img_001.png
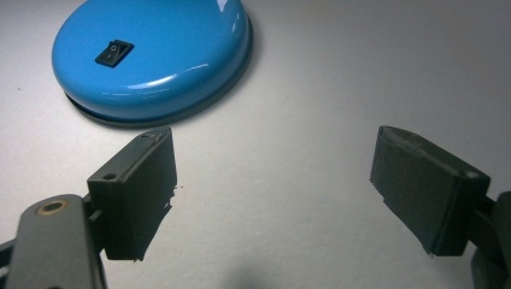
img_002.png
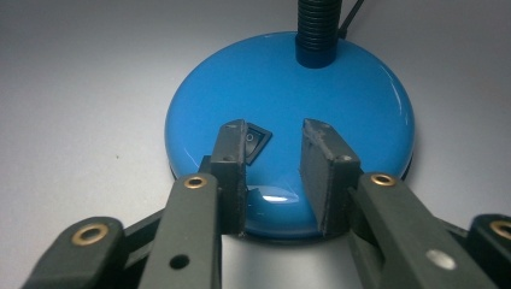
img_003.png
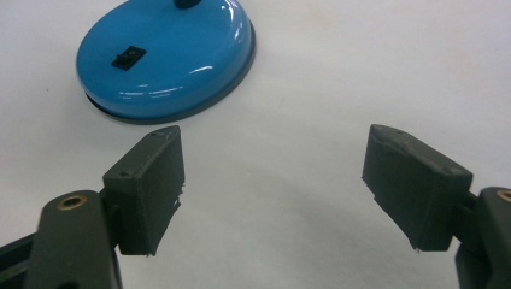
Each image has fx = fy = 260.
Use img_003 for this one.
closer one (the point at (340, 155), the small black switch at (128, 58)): the point at (340, 155)
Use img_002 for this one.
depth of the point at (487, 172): 13.5 centimetres
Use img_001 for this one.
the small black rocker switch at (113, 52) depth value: 16.4 centimetres
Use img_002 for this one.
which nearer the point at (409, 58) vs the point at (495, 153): the point at (495, 153)
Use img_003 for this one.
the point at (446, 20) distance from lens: 20.5 centimetres
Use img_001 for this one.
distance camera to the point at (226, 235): 12.9 centimetres
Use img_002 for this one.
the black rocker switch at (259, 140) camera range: 12.9 centimetres
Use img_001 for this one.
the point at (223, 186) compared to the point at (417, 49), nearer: the point at (223, 186)
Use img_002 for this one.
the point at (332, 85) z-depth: 14.6 centimetres
